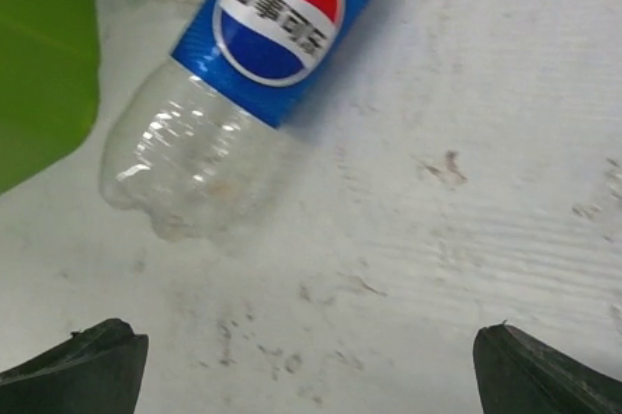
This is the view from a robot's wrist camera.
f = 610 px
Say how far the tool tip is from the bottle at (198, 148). 13.3 cm
